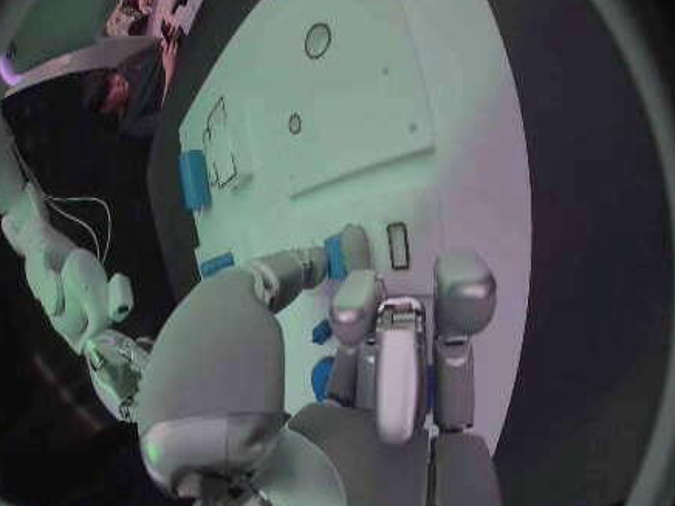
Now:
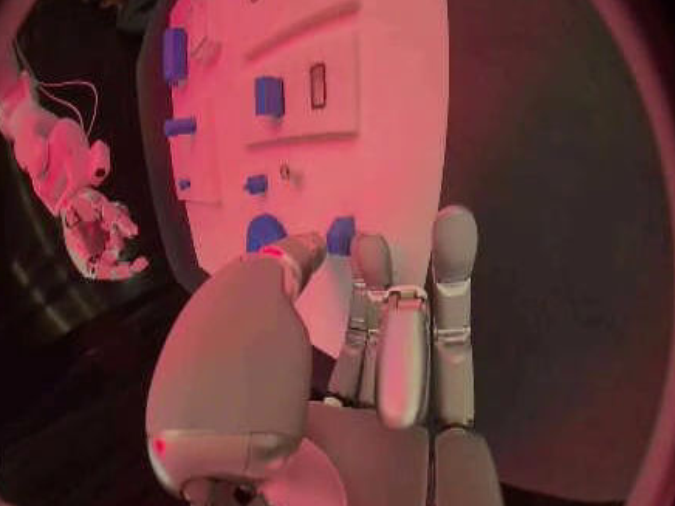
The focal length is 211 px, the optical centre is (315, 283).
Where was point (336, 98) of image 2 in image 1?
[421, 258]
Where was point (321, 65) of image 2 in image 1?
[400, 224]
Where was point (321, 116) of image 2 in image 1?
[405, 277]
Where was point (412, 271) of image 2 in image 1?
[494, 397]
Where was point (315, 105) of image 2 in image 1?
[396, 266]
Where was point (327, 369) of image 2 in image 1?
hidden
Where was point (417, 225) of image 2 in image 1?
[499, 362]
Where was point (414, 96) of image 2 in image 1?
[498, 252]
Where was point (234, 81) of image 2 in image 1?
[279, 220]
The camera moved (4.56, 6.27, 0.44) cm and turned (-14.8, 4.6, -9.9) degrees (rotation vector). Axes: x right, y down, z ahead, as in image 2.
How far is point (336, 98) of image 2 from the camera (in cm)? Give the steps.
Same point in image 1: (421, 258)
Lens distortion: too large to triangulate
Estimated depth: about 11.4 cm
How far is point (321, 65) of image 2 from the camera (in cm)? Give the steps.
Same point in image 1: (400, 224)
Lens distortion: too large to triangulate
Estimated depth: about 11.0 cm
